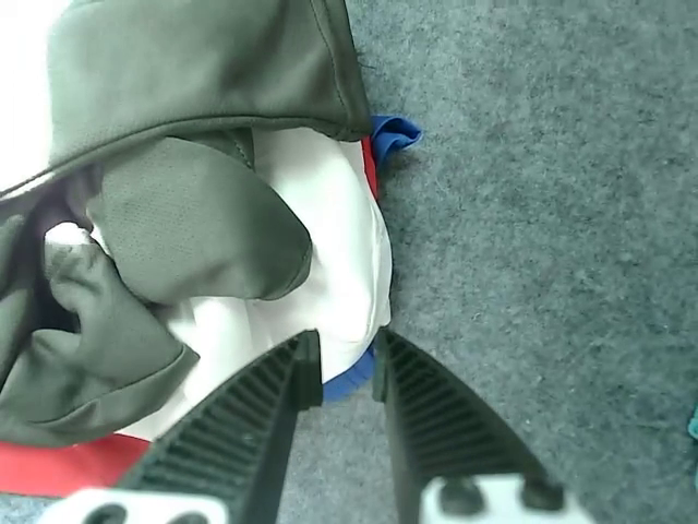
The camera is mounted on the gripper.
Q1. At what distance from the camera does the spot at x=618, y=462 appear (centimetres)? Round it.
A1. Close to 27 centimetres.

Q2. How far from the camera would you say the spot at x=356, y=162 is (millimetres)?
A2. The depth is 219 millimetres.

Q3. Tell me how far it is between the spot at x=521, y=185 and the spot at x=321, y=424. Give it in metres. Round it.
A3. approx 0.17 metres

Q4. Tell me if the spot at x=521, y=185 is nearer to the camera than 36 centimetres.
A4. yes

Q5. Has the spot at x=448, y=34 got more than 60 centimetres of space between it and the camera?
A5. no

